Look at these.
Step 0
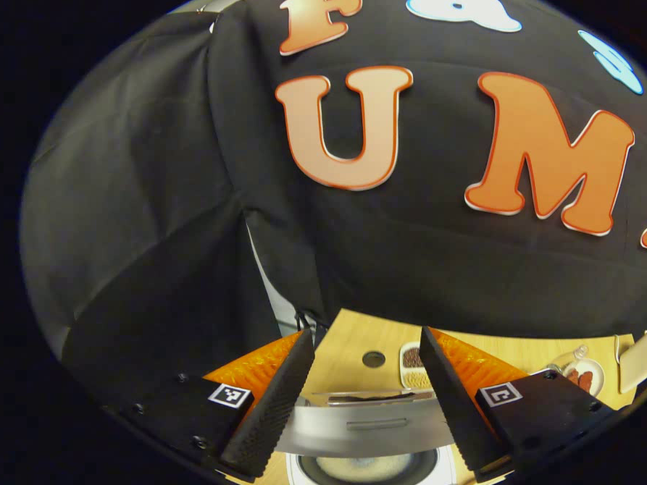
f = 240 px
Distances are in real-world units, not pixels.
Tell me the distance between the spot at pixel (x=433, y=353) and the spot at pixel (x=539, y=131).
15.3 inches.
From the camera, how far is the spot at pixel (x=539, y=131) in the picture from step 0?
7.7 inches.
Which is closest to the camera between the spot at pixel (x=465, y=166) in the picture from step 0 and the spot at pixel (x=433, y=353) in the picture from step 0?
The spot at pixel (x=433, y=353) in the picture from step 0.
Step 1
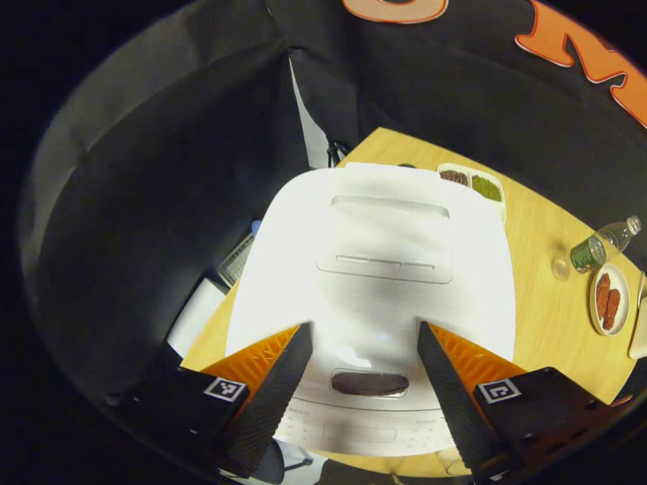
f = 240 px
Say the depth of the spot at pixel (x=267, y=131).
28.7 inches.
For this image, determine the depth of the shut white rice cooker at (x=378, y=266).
6.6 inches.
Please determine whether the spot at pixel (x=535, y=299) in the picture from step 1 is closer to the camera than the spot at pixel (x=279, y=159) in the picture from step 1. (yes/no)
Yes.
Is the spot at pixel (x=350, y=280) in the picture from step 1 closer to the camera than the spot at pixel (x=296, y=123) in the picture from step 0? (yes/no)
Yes.
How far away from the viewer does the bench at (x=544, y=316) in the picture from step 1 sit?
9.4 inches.
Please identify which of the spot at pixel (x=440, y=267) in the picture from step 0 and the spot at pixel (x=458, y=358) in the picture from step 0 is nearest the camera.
The spot at pixel (x=458, y=358) in the picture from step 0.
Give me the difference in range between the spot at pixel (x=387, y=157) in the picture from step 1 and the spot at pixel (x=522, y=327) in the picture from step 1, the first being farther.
9.5 inches.
